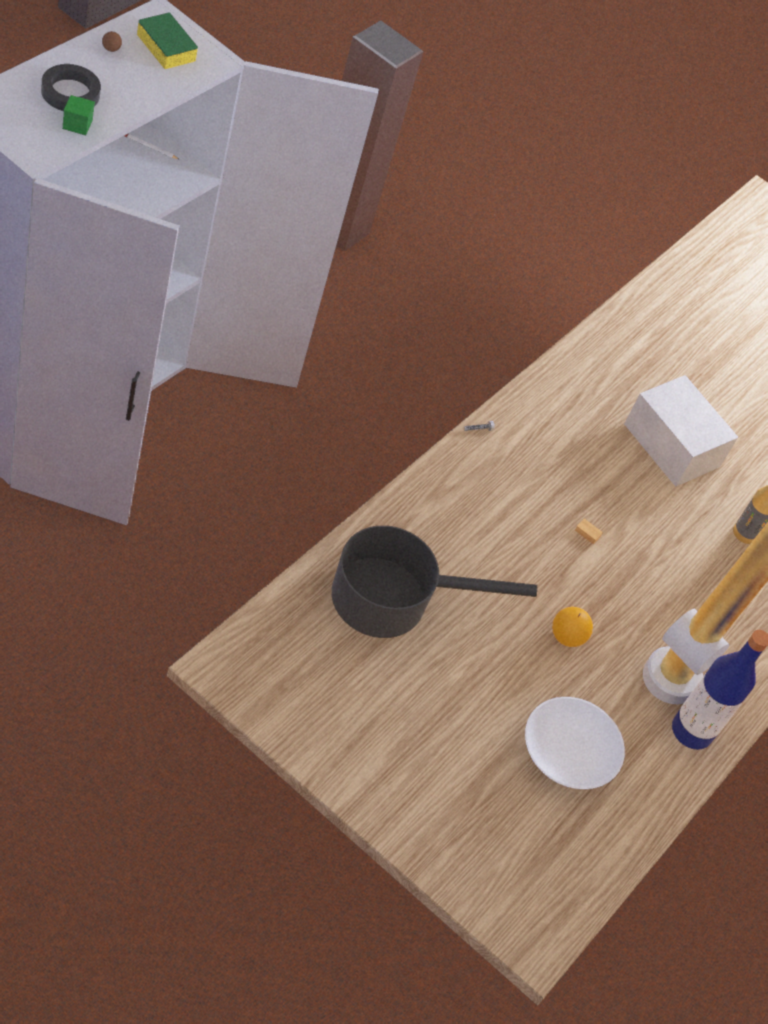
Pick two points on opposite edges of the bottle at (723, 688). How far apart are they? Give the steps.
True span: about 7.3 cm
Opposite edges: (705, 674), (742, 702)
Apparent span = sqrt((742 - 705)^2 + (702 - 674)^2) = 46 px
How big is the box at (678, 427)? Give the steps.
True span: about 19.8 cm
Opposite edges: (647, 390), (713, 469)
Apparent span = sqrt((713 - 647)^2 + (469 - 390)^2) = 103 px
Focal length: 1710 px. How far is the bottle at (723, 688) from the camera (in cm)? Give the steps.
Distance from the camera = focal length * true span / apparent span = 1710 * 7.3 / 46 = 271.4 cm
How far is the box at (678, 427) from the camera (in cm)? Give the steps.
Distance from the camera = focal length * true span / apparent span = 1710 * 19.8 / 103 = 328.7 cm
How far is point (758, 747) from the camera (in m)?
3.944
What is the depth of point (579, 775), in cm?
282.1
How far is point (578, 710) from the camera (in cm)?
286.9
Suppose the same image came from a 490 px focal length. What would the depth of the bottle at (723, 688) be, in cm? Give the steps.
Distance from the camera = focal length * true span / apparent span = 490 * 7.3 / 46 = 77.8 cm
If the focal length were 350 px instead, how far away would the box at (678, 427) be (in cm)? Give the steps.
Distance from the camera = focal length * true span / apparent span = 350 * 19.8 / 103 = 67.3 cm
